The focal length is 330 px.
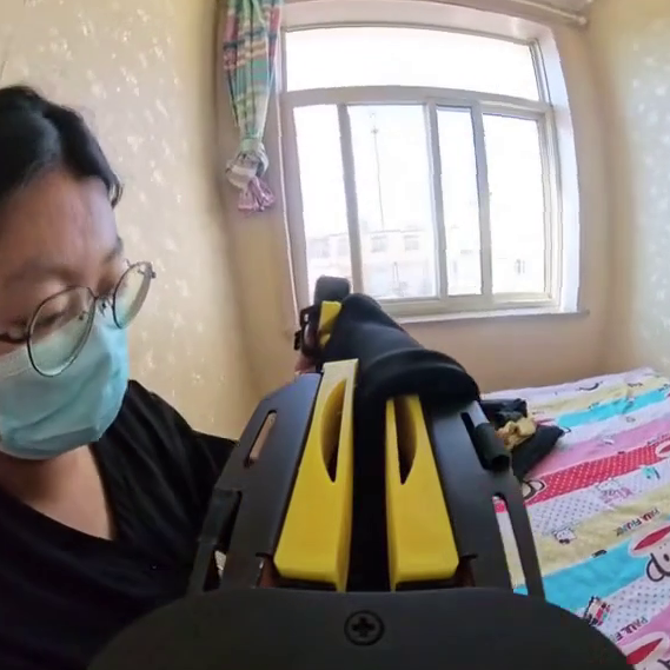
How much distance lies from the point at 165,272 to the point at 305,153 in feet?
4.10

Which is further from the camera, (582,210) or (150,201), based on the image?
(582,210)

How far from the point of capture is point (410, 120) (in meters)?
1.85

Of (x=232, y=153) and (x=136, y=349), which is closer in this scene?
(x=136, y=349)

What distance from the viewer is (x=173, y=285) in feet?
3.84

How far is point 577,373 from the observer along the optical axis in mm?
1866

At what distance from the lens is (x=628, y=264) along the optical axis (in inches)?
61.99

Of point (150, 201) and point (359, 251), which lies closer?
point (150, 201)

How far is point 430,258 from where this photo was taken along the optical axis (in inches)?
80.02

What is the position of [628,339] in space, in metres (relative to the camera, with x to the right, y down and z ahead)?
(1.895, -0.027, 1.610)

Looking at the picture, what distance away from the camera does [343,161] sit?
6.231 ft

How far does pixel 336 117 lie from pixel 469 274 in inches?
52.05

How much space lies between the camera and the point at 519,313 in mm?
1826

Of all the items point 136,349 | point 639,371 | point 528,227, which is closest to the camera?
point 136,349

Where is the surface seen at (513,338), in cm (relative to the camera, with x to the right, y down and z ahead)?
(110.4, 0.1, 184.9)

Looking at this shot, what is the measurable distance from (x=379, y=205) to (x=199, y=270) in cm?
116.1

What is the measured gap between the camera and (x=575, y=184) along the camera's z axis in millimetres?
1675

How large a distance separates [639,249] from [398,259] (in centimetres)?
156.8

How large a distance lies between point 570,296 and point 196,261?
2240 mm

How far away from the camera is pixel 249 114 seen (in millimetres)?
1512

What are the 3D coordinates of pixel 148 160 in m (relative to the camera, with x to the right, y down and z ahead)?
(-0.655, -0.619, 0.983)

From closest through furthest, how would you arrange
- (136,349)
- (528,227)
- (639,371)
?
1. (136,349)
2. (639,371)
3. (528,227)

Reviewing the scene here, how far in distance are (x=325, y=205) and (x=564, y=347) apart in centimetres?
178.9
